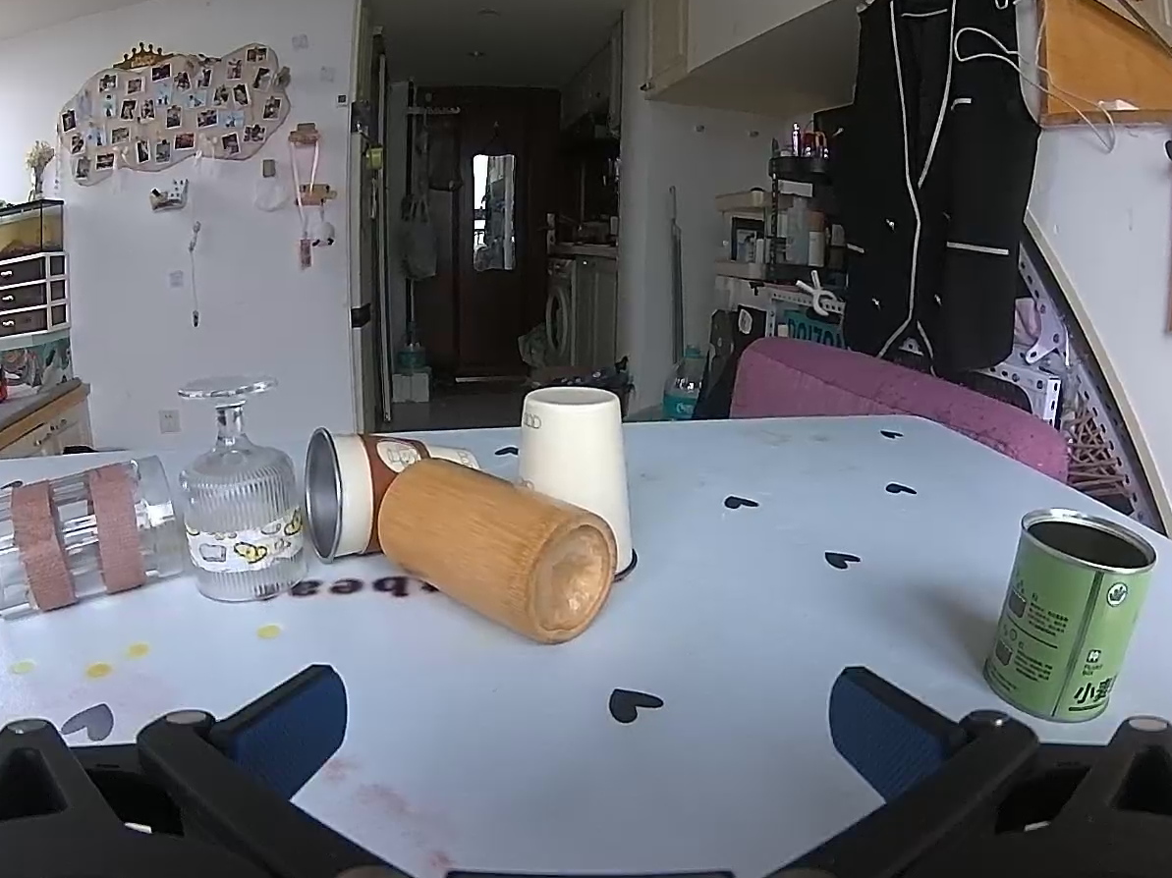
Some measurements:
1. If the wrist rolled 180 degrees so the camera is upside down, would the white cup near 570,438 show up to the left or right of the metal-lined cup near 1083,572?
right
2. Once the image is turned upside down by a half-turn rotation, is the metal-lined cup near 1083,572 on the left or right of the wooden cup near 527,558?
left
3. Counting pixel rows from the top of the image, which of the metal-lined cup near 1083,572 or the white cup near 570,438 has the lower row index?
the white cup
